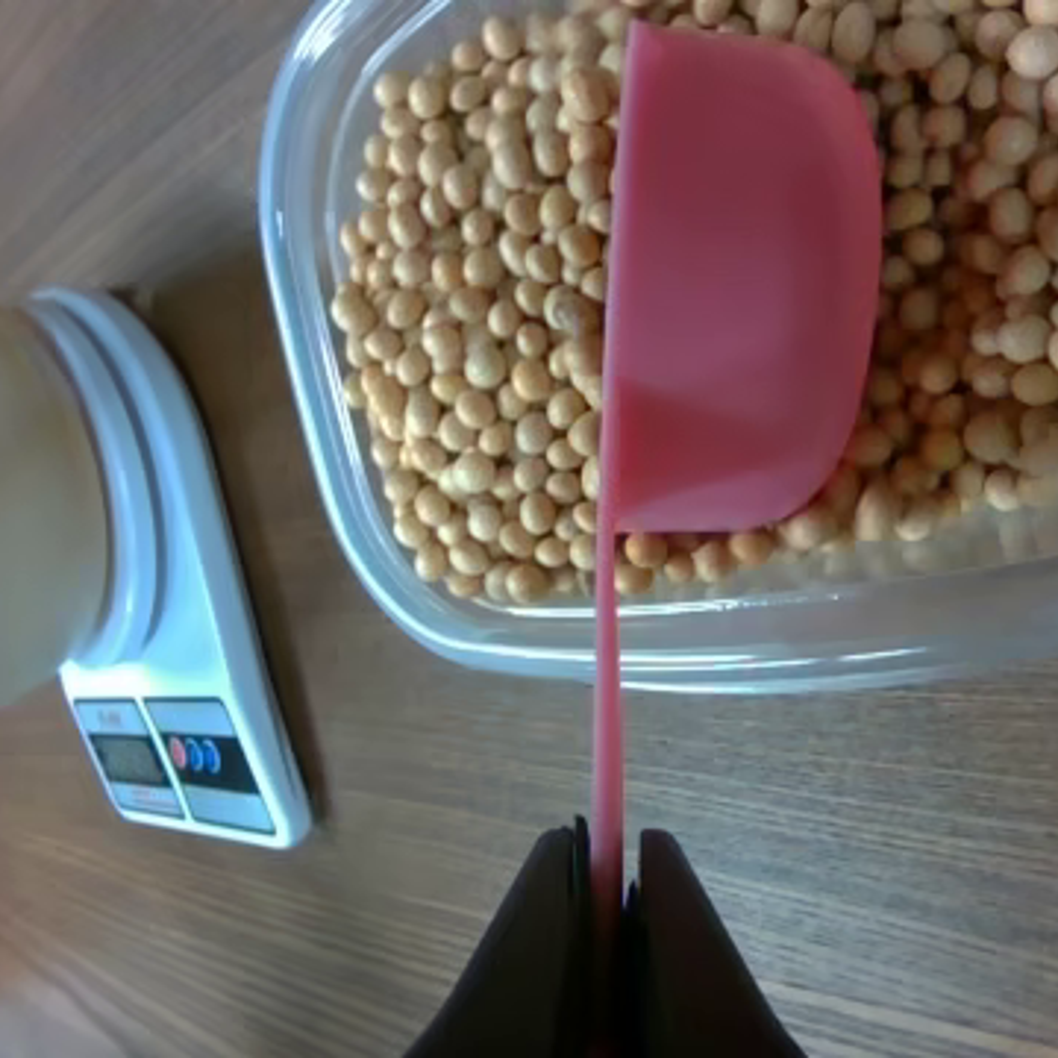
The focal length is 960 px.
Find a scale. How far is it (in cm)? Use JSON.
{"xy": [166, 674], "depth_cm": 35.2}
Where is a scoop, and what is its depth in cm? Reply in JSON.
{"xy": [747, 177], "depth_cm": 10.7}
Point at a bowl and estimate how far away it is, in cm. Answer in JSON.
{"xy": [1035, 586], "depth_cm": 10.6}
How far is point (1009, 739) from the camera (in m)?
0.181
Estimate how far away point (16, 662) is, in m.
0.301
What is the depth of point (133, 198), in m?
0.344
